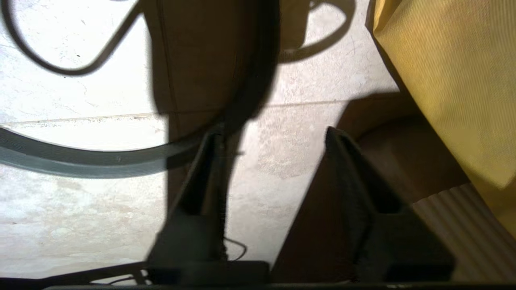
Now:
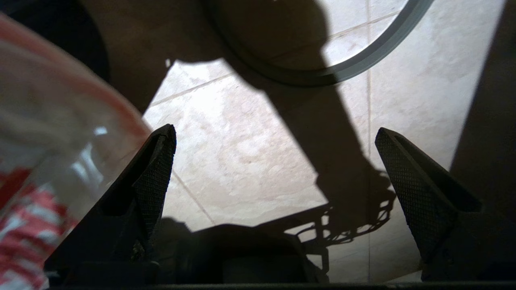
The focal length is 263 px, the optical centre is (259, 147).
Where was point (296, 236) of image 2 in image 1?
[110, 284]
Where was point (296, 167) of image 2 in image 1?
[95, 231]
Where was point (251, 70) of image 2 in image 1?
out of view
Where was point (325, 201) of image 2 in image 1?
[144, 259]
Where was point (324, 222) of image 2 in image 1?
[144, 274]
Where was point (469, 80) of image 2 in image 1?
[302, 180]
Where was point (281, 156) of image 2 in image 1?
[68, 220]
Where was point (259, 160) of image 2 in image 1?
[30, 222]
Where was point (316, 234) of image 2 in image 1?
[136, 283]
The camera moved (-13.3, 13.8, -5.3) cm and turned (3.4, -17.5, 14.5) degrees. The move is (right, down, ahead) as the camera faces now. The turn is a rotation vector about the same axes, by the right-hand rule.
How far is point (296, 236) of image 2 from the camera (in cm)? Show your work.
Same point in image 1: (110, 284)
Lens distortion: small
Without the rotation = (110, 284) rotated by (-3.4, 17.5, -14.5) degrees = (236, 312)
Parallax in y = 312 - 236 = 76 px
Pixels from centre = 312 - 147 = 165 px
Depth = (focal length × move down - pixels from centre × move ahead) / parallax = (263 × 13.8 - 165 × (-5.3)) / 76 = (3629.4 - (-874.5)) / 76 = 4503.9 / 76 = 59.3 cm
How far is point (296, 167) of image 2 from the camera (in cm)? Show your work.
Same point in image 1: (95, 231)
Lens distortion: small
Without the rotation = (95, 231) rotated by (-3.4, 17.5, -14.5) degrees = (213, 263)
Parallax in y = 263 - 167 = 96 px
Pixels from centre = 263 - 147 = 116 px
Depth = (focal length × move down - pixels from centre × move ahead) / parallax = (263 × 13.8 - 116 × (-5.3)) / 96 = (3629.4 - (-614.8)) / 96 = 4244.2 / 96 = 44.2 cm
